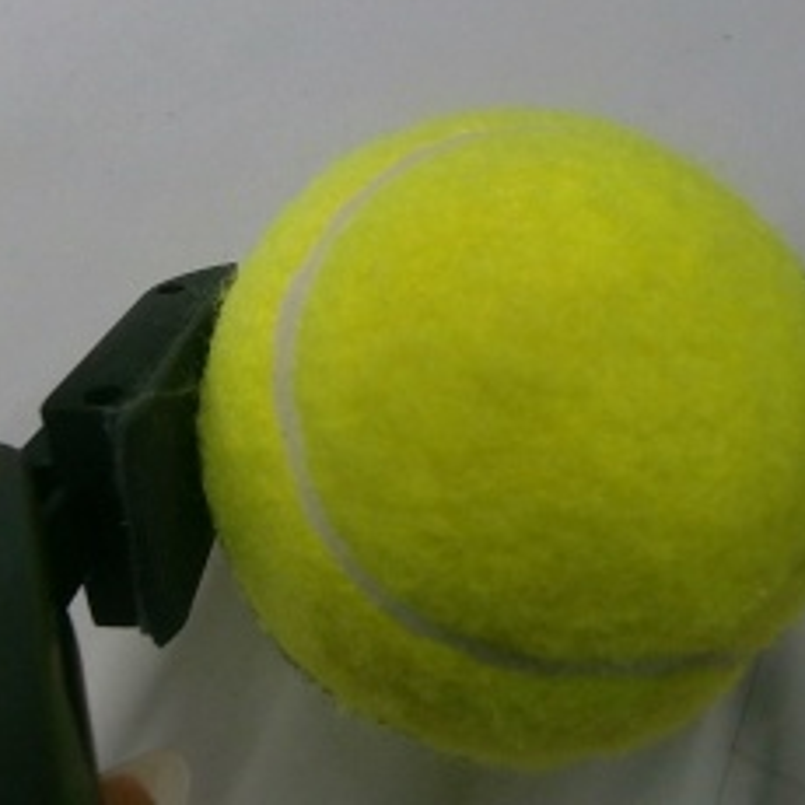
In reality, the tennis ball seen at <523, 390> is 0.05 m wide.
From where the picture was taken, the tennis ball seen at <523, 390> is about 0.05 m away.
